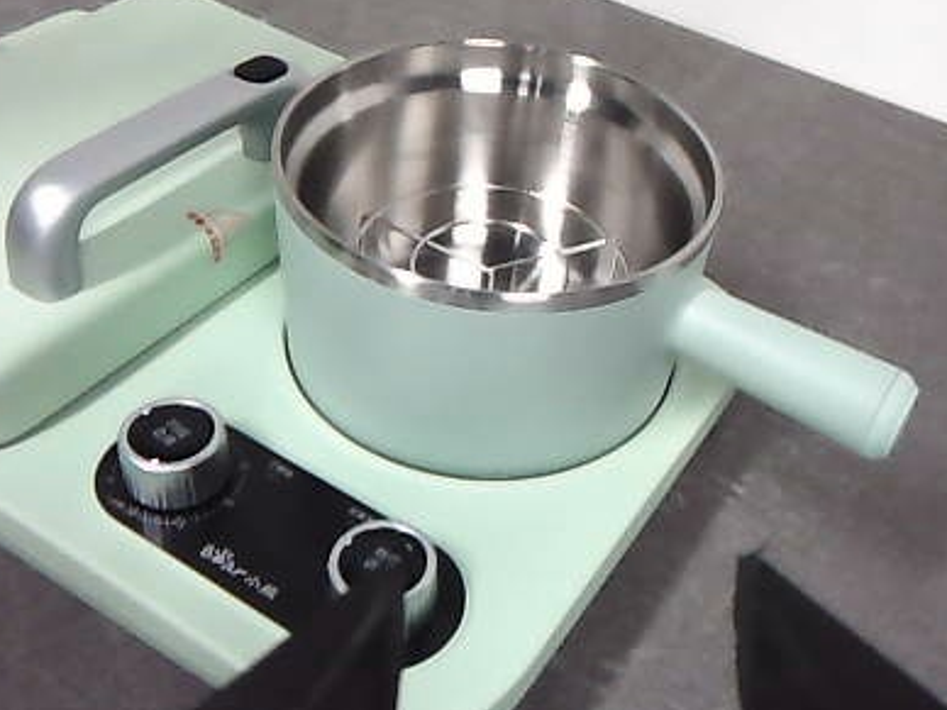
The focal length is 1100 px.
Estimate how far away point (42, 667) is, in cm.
37.3
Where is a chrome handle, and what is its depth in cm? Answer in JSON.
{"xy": [86, 191], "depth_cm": 36.7}
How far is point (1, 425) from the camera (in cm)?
36.2
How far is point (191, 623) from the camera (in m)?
0.332
